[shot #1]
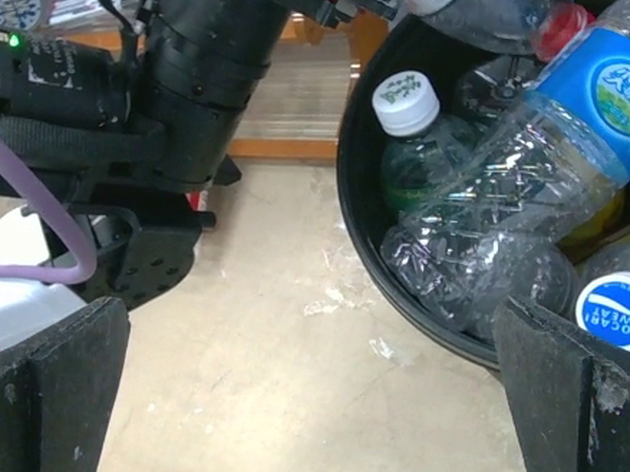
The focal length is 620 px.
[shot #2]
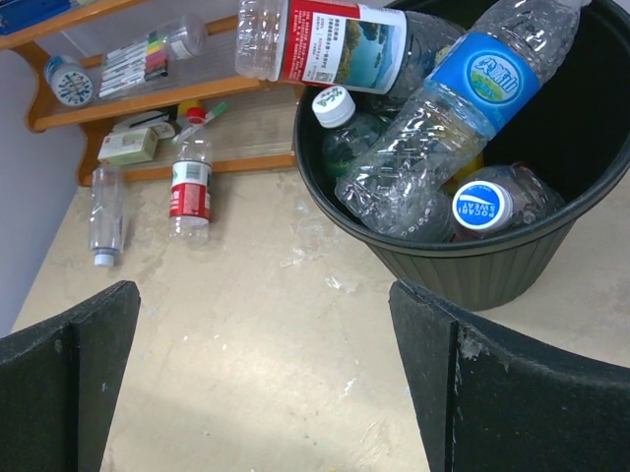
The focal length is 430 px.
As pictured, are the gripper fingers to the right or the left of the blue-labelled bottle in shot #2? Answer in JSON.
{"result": "left"}
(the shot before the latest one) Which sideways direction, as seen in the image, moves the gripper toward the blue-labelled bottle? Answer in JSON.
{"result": "right"}
